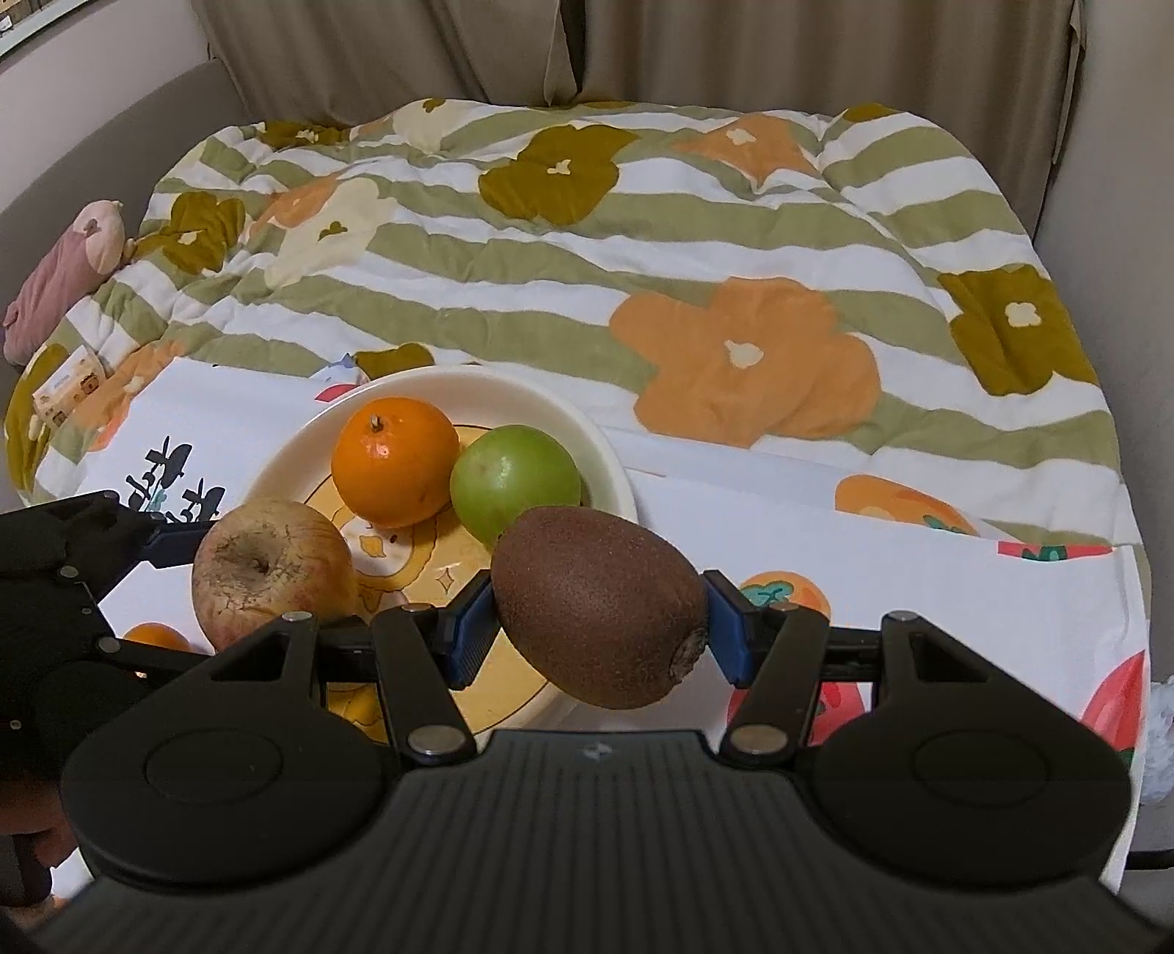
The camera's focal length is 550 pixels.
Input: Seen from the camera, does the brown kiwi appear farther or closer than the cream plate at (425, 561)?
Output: closer
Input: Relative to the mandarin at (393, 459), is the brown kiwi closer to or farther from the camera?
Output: closer
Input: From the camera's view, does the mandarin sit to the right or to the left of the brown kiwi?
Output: left
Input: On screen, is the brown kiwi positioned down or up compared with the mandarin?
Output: down
